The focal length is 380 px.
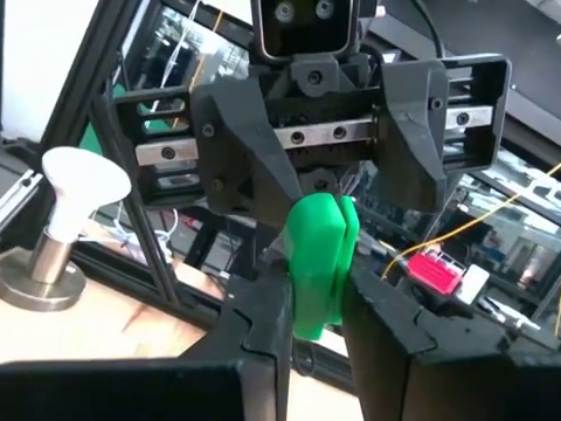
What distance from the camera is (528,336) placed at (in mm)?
2468

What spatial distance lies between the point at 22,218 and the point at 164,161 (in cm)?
43.7

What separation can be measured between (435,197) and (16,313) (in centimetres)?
46.6

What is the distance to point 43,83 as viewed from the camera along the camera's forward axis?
270.6 centimetres

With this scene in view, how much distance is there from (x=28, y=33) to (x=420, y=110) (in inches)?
127.90

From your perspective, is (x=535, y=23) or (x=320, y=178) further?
(x=535, y=23)

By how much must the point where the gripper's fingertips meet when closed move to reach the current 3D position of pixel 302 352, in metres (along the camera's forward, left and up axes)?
(0.488, -0.022, -0.206)

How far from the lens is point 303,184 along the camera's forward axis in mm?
188

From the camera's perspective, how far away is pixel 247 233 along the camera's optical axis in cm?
101.1

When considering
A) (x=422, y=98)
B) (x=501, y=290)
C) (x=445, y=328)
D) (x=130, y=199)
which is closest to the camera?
(x=445, y=328)

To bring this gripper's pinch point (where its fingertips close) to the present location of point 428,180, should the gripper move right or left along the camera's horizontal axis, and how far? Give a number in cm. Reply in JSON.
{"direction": "right", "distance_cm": 3.1}

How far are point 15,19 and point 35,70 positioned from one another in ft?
1.09

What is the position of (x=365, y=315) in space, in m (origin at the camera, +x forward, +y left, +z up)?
(0.078, -0.018, -0.022)

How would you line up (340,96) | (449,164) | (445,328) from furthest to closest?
(449,164) → (340,96) → (445,328)

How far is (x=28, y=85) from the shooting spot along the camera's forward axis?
269.2 centimetres

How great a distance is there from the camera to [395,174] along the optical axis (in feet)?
0.47

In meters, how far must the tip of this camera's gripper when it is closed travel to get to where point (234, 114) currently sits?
0.07

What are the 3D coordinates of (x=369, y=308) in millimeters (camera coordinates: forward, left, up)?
(75, -18, -19)

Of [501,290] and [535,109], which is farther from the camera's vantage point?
[501,290]

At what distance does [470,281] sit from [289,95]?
2.49 m

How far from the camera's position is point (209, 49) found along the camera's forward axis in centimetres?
337.7

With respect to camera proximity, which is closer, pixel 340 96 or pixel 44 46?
pixel 340 96

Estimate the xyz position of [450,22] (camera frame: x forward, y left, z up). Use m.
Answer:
(2.782, -1.268, 1.396)

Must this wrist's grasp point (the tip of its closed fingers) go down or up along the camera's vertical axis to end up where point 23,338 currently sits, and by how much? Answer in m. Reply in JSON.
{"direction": "down", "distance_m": 0.113}

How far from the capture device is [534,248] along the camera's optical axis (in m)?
3.35

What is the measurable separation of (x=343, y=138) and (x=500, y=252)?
12.311 ft

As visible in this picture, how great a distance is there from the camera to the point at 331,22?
0.17 meters
